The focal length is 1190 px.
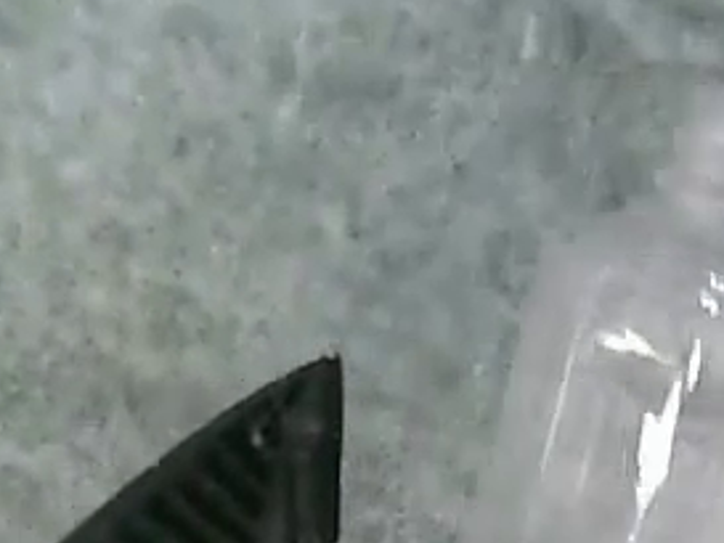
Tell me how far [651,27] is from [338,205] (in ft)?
0.16

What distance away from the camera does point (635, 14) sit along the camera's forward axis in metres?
0.16

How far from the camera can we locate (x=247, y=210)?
0.17m

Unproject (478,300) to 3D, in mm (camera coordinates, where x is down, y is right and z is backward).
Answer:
(4, 17, -174)

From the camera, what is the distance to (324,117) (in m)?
0.17

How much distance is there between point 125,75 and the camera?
0.536 ft

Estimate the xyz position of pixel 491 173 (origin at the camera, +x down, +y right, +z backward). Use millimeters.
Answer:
(-14, 18, -167)

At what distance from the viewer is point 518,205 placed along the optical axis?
0.17m

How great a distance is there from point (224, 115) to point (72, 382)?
0.05 meters

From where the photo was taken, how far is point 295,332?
17.6 cm

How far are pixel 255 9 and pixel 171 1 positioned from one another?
0.036ft

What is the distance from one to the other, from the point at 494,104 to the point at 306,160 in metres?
0.03

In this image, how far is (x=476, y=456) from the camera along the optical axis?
18.3 centimetres

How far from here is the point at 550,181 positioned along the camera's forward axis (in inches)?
6.59

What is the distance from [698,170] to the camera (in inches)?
6.55

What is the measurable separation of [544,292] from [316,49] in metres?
0.05

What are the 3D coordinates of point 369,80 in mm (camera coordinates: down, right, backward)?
(-26, 1, -163)

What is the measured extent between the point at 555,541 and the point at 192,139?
84mm
